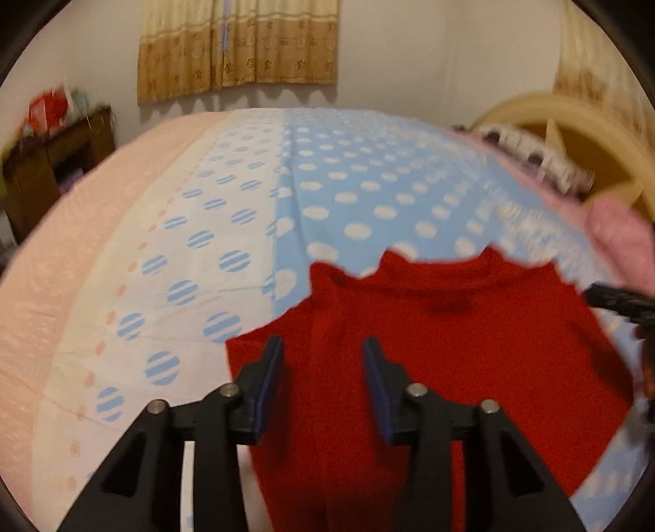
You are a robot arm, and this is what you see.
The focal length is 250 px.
[INFO] greater camera distance (point (185, 145), point (505, 275)): point (185, 145)
[INFO] range to point (186, 427) (millimetres): 60
[INFO] point (208, 314) depth (millimetres): 187
[INFO] est. distance point (423, 96) to point (208, 314) (millimetres): 2204
[INFO] Euclidean distance point (185, 145) to point (186, 427) (millimetres): 637
[INFO] point-to-point distance point (162, 132)–point (505, 275) (millimetres): 986
